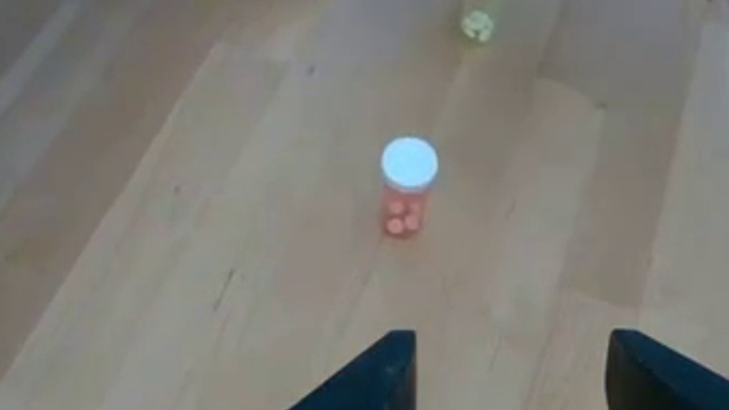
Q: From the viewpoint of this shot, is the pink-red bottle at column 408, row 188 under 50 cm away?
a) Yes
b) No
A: a
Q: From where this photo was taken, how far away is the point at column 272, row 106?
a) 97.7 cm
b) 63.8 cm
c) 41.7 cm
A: c
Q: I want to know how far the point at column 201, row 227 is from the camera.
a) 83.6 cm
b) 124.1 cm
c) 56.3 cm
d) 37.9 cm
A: d
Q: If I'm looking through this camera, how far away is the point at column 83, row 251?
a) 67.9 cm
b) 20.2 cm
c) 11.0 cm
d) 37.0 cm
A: d
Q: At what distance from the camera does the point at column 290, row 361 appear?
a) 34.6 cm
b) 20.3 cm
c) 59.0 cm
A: a
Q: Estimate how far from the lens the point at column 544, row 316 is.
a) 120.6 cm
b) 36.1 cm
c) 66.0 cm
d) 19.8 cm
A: b
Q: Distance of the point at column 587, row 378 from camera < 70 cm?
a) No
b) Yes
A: b
